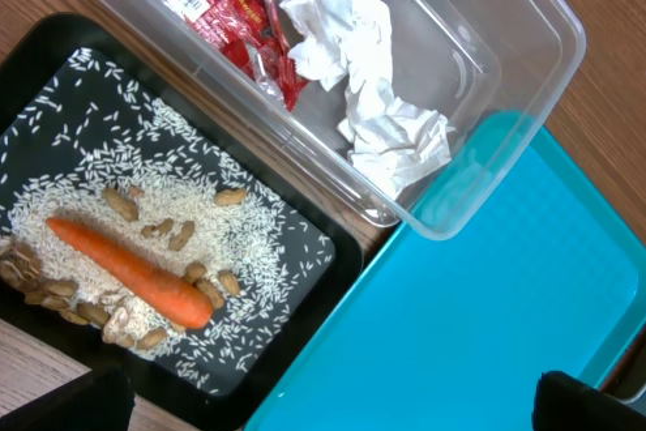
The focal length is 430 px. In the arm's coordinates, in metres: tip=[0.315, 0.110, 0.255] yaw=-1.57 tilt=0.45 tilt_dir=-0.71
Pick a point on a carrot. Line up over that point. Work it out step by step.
Carrot: at (171, 295)
Spot straight below the gripper: (237, 240)
Error right in the image ≈ -0.050 m
Error up in the image ≈ -0.035 m
Image right, in the arm's axes = (cos(yaw), sin(yaw)) = (cos(-1.57), sin(-1.57)) = (0.001, -1.000)
Image up, in the arm's axes = (-sin(yaw), cos(yaw)) = (1.000, 0.001)
Move = error right * image right + error up * image up = -0.050 * (0.001, -1.000) + (-0.035) * (1.000, 0.001) = (-0.035, 0.050) m
New position = tip + move = (0.315, 0.110) + (-0.035, 0.050) = (0.280, 0.160) m
Distance to move = sqrt((-0.035)^2 + 0.050^2) = 0.061 m
Lined up before the move (within 0.02 m)? 0.061 >= 0.02, so no
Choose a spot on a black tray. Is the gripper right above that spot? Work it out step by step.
Black tray: at (64, 33)
Spot straight below the gripper: (237, 240)
Error right in the image ≈ -0.112 m
Error up in the image ≈ 0.145 m
Image right, in the arm's axes = (cos(yaw), sin(yaw)) = (cos(-1.57), sin(-1.57)) = (0.001, -1.000)
Image up, in the arm's axes = (-sin(yaw), cos(yaw)) = (1.000, 0.001)
Move = error right * image right + error up * image up = -0.112 * (0.001, -1.000) + 0.145 * (1.000, 0.001) = (0.145, 0.112) m
New position = tip + move = (0.315, 0.110) + (0.145, 0.112) = (0.460, 0.222) m
Distance to move = sqrt(0.145^2 + 0.112^2) = 0.183 m
Lined up (within 0.02 m)? 0.183 >= 0.02, so no
